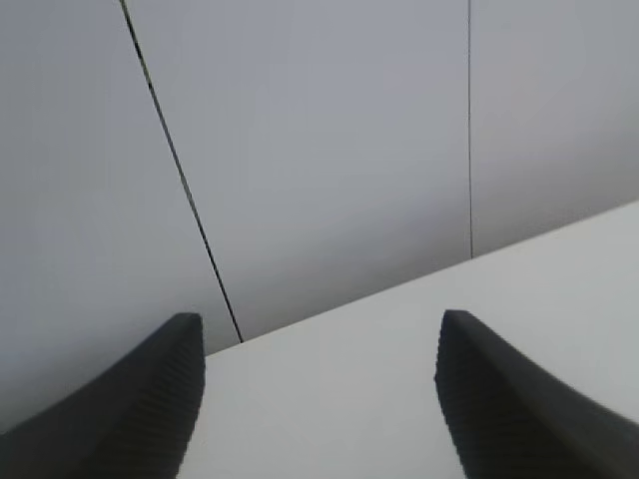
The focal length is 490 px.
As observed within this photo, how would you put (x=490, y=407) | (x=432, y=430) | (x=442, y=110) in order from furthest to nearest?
(x=442, y=110), (x=432, y=430), (x=490, y=407)

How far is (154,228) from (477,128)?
0.443 metres

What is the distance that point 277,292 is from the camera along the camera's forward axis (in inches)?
27.69

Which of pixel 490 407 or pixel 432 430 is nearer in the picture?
pixel 490 407

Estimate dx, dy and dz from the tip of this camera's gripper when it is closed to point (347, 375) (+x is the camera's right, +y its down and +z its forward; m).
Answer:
(0.035, 0.153, 0.456)

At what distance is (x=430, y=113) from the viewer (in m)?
0.636

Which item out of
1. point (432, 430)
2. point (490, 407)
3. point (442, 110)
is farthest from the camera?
point (442, 110)

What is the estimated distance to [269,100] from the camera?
55.6 cm

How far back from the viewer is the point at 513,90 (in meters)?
0.662

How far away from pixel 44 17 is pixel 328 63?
0.281 metres

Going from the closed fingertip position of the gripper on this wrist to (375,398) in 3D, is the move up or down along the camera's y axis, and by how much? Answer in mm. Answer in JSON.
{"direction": "down", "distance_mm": 167}

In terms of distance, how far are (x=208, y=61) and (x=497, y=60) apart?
1.196 ft

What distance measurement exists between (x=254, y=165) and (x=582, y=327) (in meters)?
0.422

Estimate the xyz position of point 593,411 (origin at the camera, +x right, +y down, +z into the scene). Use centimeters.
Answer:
(4.2, 3.0, 7.6)

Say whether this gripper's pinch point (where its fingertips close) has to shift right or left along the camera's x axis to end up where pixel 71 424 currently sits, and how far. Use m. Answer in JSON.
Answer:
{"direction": "left", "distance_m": 0.035}

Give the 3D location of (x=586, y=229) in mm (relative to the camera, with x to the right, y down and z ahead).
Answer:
(384, 16, 709)

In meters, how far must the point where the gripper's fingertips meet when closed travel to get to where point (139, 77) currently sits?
0.452

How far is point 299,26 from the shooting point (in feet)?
1.729

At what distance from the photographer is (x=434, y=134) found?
2.147 ft

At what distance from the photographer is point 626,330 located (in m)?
0.548

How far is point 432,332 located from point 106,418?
0.570 m

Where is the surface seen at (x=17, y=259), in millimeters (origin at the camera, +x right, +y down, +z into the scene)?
(-332, 47, 550)

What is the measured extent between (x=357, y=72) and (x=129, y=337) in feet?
1.471

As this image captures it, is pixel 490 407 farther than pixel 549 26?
No

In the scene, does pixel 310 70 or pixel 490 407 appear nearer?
pixel 490 407

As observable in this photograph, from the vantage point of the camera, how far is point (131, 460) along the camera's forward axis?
7.8cm

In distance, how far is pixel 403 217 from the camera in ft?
2.326
